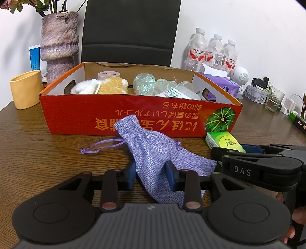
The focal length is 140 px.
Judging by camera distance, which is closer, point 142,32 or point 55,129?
point 55,129

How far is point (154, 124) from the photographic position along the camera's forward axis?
205mm

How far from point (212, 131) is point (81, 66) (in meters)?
0.337

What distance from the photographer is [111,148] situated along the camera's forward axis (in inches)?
7.44

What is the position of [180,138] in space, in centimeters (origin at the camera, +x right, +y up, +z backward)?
(4.6, -1.5, -22.7)

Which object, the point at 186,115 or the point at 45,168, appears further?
the point at 186,115

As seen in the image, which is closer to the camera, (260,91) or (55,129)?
(55,129)

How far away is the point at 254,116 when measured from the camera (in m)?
0.377

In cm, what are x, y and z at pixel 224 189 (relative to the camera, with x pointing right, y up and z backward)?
(4.2, -3.4, -6.9)

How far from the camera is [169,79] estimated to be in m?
0.388

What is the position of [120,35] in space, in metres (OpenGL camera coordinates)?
(-0.079, 0.240, -0.305)

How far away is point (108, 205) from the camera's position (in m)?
0.059

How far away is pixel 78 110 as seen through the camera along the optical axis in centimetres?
17.4

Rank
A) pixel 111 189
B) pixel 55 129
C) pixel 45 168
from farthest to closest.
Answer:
1. pixel 55 129
2. pixel 45 168
3. pixel 111 189

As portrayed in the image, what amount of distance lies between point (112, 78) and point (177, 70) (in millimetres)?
201

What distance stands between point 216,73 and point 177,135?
1.038 feet

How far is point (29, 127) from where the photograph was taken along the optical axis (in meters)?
0.194

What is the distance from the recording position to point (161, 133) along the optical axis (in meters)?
0.181

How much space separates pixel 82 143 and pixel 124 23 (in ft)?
1.010

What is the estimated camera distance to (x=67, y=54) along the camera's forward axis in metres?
0.316

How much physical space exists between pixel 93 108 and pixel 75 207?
144 millimetres

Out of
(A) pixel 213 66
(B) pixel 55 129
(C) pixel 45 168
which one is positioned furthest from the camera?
(A) pixel 213 66

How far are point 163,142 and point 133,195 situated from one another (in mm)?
71
